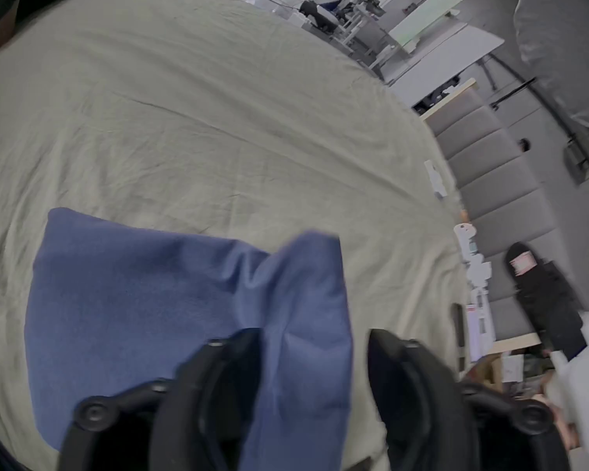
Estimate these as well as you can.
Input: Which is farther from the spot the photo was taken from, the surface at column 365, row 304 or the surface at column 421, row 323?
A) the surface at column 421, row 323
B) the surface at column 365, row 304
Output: A
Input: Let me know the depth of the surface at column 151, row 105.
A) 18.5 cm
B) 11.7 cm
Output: A
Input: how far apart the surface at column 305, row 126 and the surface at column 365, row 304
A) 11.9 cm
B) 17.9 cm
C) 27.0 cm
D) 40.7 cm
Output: C
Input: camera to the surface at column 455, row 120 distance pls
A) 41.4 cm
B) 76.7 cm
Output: B
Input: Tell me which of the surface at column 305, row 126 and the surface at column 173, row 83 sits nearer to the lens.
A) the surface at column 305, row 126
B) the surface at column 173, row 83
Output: B
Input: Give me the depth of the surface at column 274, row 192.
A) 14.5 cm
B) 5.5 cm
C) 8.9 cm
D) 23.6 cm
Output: D
